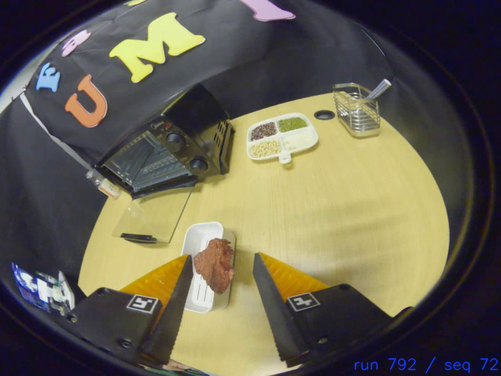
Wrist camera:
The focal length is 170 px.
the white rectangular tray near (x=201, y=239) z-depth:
258 millimeters.
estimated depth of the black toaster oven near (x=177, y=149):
271 millimeters.
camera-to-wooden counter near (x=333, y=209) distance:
223 millimeters.
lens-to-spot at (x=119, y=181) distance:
387 millimeters.
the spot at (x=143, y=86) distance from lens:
442 millimeters.
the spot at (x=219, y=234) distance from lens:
255 millimeters.
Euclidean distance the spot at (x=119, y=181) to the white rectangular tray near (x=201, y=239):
354 millimeters.
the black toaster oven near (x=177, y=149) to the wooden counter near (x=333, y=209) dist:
281 millimeters.
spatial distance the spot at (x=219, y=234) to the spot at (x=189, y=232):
48 millimeters.
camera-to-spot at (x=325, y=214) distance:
224 millimeters.
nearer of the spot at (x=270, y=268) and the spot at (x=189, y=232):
The spot at (x=270, y=268).
